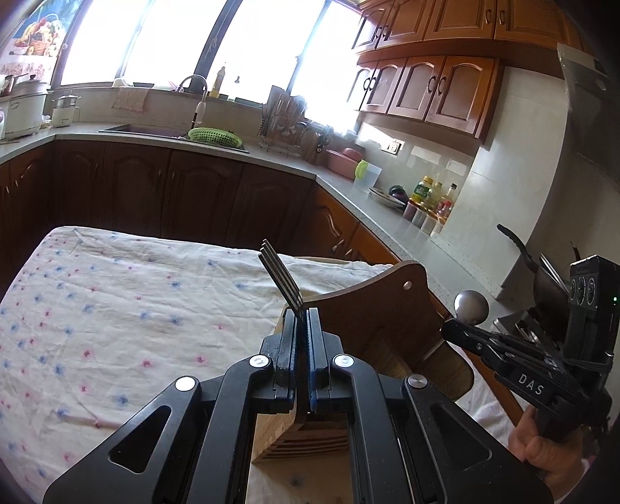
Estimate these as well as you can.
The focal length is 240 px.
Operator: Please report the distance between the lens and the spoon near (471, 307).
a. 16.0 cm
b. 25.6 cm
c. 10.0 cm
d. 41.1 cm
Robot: a
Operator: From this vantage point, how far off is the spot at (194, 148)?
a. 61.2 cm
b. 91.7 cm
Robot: b
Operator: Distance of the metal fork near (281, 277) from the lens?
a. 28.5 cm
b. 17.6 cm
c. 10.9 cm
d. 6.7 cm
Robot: c
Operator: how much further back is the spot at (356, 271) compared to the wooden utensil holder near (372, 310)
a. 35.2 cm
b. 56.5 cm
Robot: a
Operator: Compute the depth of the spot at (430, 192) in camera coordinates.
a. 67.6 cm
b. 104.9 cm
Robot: b
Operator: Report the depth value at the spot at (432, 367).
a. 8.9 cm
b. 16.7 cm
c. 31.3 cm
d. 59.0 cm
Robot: b
